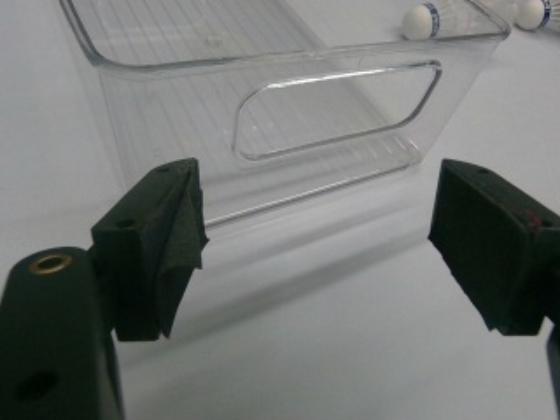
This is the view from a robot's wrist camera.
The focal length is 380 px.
the surface at 116,172 distance from lens:
6.8 inches
viewer distance to the surface at 301,182:
7.4 inches
distance the surface at 301,182 to the surface at 412,329:
3.3 inches
point-to-point distance the surface at 9,28–the surface at 116,172:
4.9 inches
range to the surface at 412,329:
6.0 inches
sensor-to-surface at 193,198 distance:
4.0 inches
the surface at 448,322 to the surface at 193,198 straight line:
4.7 inches
farther item, the surface at 335,125 vs the surface at 448,322:
The surface at 335,125
